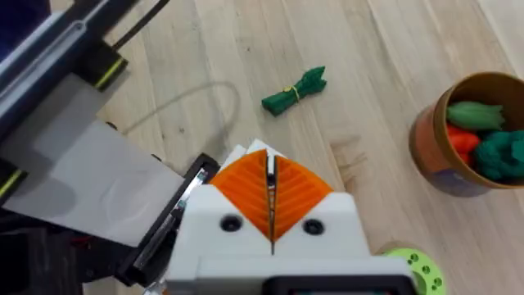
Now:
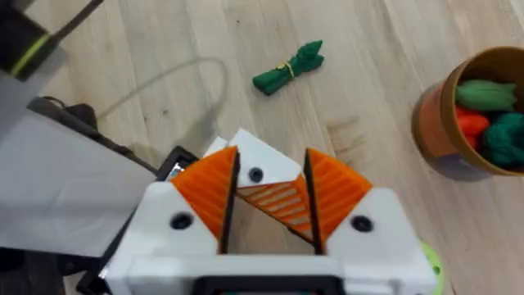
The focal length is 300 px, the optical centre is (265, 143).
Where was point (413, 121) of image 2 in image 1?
[410, 141]
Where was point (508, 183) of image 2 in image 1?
[503, 198]
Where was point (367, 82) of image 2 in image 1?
[366, 104]
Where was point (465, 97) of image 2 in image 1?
[456, 116]
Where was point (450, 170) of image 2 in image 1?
[447, 186]
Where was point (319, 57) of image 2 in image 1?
[322, 82]
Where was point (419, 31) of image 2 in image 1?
[413, 59]
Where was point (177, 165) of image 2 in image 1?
[203, 170]
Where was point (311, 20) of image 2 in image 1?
[315, 48]
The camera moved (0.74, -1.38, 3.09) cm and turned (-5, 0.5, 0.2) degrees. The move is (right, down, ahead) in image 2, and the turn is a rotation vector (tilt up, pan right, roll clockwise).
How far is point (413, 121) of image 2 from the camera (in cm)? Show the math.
In image 1: (410, 141)
Lens distortion: small
Without the rotation = (410, 141) rotated by (5, -0.5, -0.2) degrees = (407, 114)
Disparity in y = 114 − 121 = -7 px, too small to triangulate
Depth by eye ≈ 40.5 cm
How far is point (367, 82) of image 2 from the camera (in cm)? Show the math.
In image 1: (366, 104)
Lens distortion: small
Without the rotation = (366, 104) rotated by (5, -0.5, -0.2) degrees = (364, 77)
Disparity in y = 77 − 82 = -5 px, too small to triangulate
Depth by eye ≈ 41.5 cm
